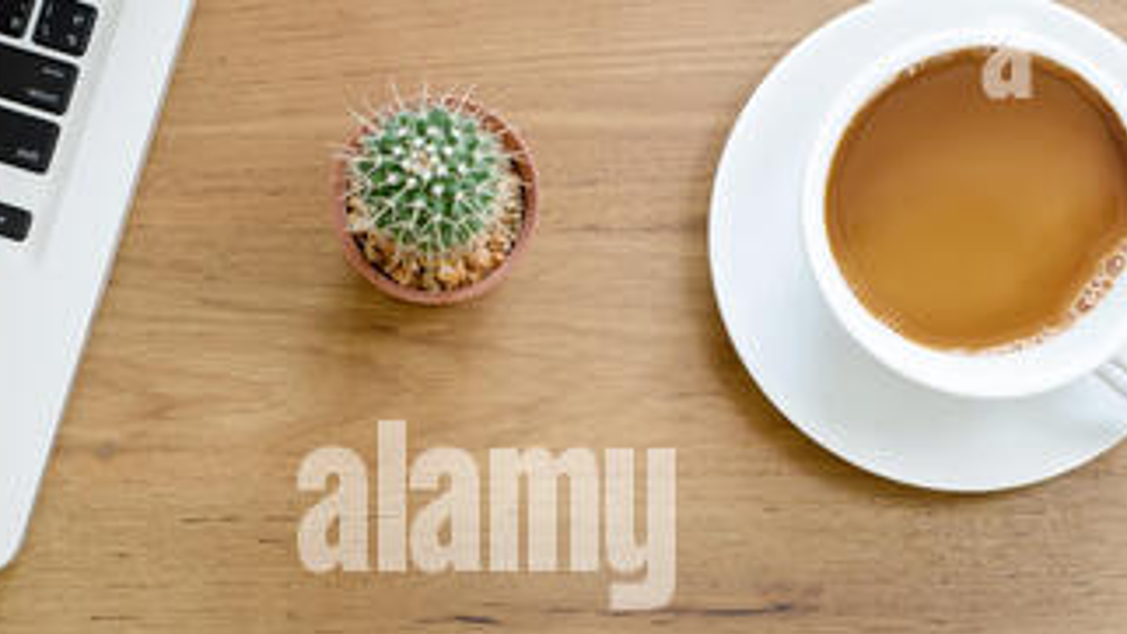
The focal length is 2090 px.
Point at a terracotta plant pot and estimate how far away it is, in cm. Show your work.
Location: (463, 292)
Edge pixels: (344, 257), (537, 183)
Span in the image = √((537 - 344)² + (257 - 183)²) = 207 px
Real span ≈ 5.8 cm
Depth = focal length × real span / span in the image = 2090 × 5.8 / 207 = 58.6 cm
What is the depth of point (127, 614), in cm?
60.5
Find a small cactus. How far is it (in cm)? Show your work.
Location: (432, 194)
Edge pixels: (397, 99), (467, 285)
Span in the image = √((467 - 397)² + (285 - 99)²) = 199 px
Real span ≈ 5.3 cm
Depth = focal length × real span / span in the image = 2090 × 5.3 / 199 = 55.7 cm
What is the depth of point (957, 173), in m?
0.574
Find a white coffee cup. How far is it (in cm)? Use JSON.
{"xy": [1090, 331], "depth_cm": 56.1}
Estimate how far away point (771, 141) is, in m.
0.589
